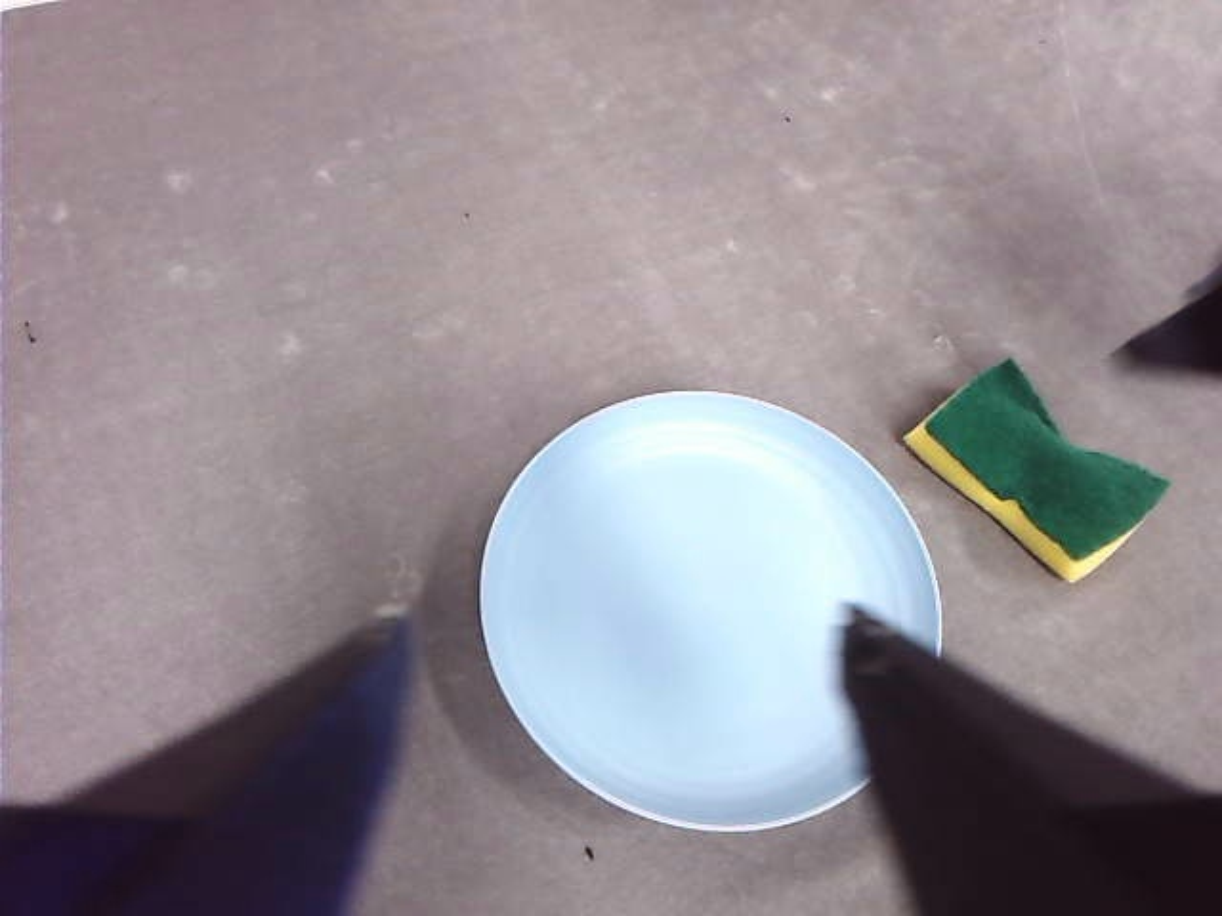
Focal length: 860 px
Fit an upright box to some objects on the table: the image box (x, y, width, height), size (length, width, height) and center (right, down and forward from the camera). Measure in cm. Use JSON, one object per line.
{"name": "green and yellow sponge", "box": [903, 361, 266, 221], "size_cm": [10.0, 6.0, 3.9], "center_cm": [20.3, 0.6, 42.0]}

